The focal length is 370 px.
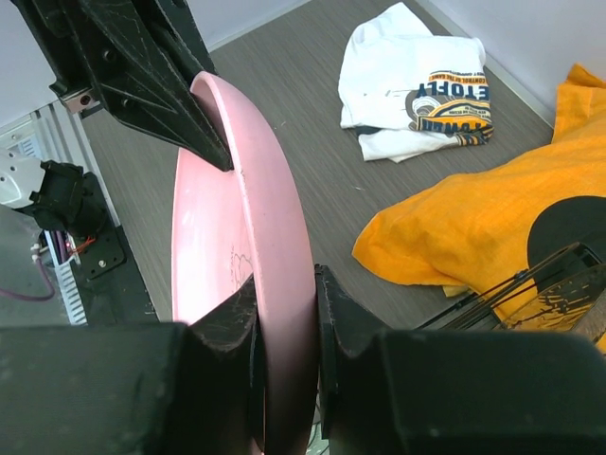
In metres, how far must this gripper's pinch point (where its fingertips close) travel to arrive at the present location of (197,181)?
0.119

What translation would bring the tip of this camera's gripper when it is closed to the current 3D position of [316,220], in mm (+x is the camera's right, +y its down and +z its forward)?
(22, -29, 445)

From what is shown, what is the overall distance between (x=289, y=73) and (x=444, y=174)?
1.149ft

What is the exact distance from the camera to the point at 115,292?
0.588 m

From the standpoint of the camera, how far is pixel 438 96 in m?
0.612

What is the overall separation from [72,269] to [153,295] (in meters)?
0.157

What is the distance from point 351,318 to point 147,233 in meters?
0.600

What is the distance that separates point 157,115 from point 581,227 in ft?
1.414

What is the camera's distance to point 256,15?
789 mm

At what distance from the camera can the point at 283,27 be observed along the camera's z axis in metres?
0.757

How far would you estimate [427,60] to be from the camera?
0.636 metres

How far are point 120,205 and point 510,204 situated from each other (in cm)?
60.6

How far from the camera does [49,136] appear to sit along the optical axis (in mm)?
721

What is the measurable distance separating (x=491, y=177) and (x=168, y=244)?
1.630 ft

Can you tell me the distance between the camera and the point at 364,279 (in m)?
0.550

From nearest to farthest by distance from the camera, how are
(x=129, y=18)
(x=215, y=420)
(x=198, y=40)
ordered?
(x=215, y=420), (x=129, y=18), (x=198, y=40)

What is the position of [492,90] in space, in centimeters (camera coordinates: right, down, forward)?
(33.0, -23.9, 64.4)

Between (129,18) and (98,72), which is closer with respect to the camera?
(129,18)

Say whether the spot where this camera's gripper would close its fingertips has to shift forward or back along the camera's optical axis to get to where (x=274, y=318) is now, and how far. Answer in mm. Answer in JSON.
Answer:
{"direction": "back", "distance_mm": 56}

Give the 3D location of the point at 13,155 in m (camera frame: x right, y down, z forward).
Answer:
(-0.376, -0.092, 0.475)

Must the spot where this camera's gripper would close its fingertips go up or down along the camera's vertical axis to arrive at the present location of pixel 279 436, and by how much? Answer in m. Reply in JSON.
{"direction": "down", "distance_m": 0.034}

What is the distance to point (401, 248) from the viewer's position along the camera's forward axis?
53.9 centimetres

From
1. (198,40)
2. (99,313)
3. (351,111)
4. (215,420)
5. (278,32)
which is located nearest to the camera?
(215,420)

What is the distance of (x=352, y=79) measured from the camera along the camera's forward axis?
2.186ft

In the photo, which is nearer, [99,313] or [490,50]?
[99,313]

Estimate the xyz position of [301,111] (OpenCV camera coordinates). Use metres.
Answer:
(-0.005, -0.210, 0.675)

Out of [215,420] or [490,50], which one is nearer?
[215,420]
